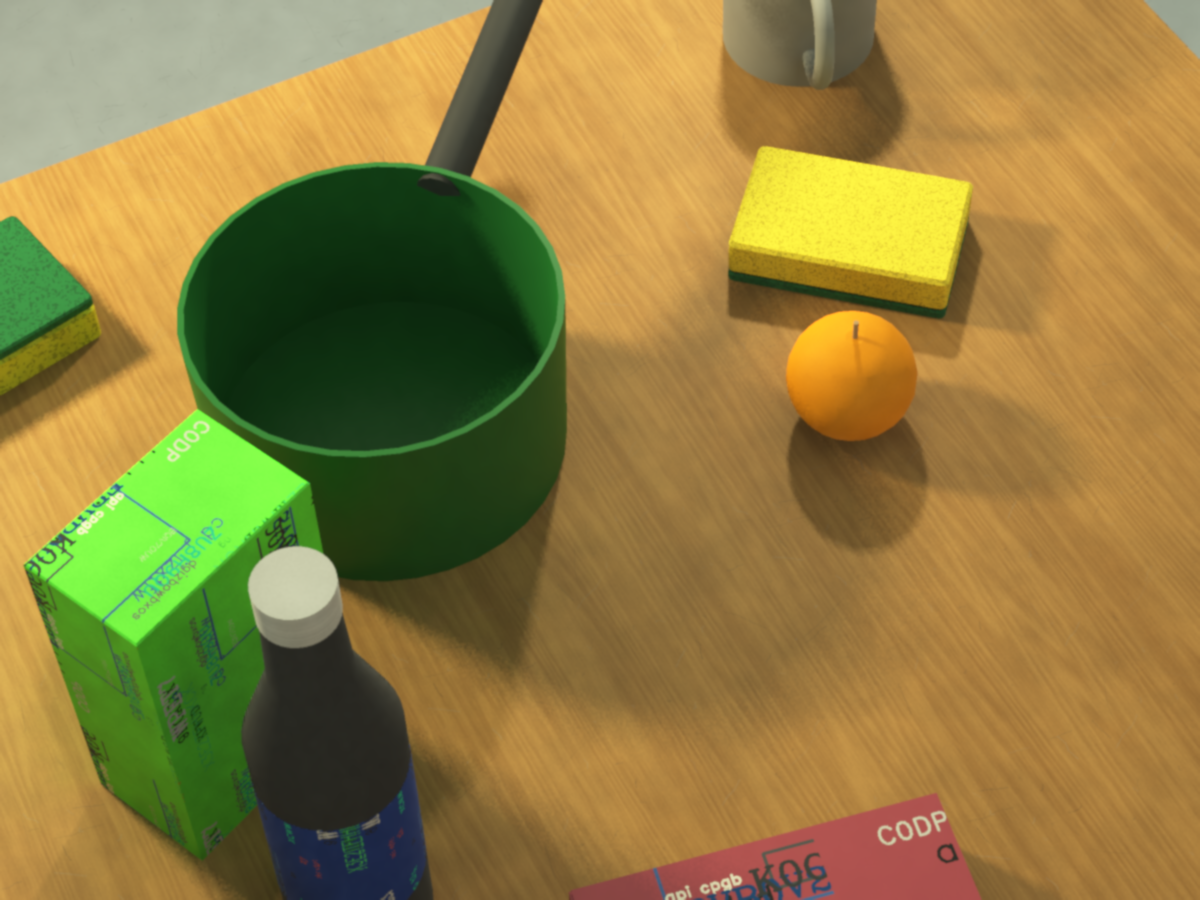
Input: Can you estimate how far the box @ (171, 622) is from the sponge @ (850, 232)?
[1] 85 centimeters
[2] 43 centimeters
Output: 2
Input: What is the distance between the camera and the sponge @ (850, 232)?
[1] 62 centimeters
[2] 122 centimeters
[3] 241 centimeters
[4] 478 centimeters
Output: 2
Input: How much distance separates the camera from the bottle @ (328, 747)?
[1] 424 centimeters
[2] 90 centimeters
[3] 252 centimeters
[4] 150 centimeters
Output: 2
